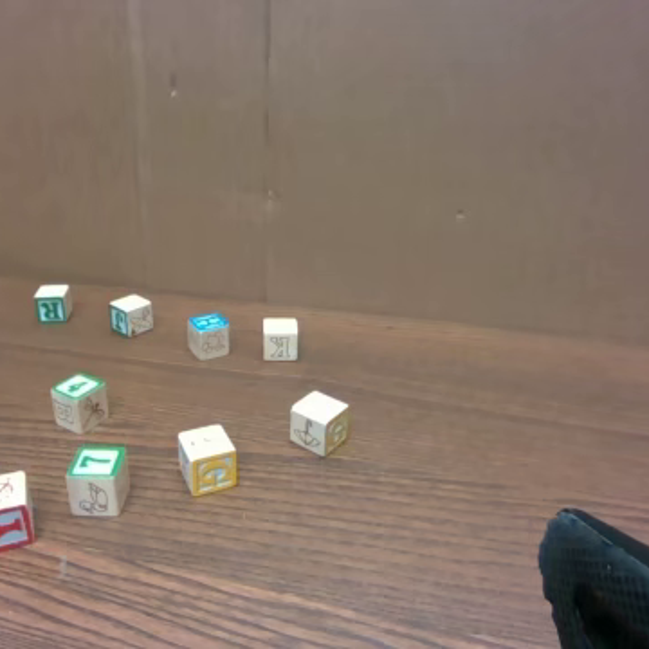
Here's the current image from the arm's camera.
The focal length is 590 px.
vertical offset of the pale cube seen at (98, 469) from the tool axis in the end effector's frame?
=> Down: 15.2 centimetres
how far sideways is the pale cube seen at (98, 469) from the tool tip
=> Left: 9.9 centimetres
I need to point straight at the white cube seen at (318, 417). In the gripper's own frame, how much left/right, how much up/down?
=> Right: 3.6 centimetres, down: 15.6 centimetres
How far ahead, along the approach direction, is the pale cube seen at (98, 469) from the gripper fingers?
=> Around 20.6 centimetres
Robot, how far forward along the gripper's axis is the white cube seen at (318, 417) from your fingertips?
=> Around 26.8 centimetres
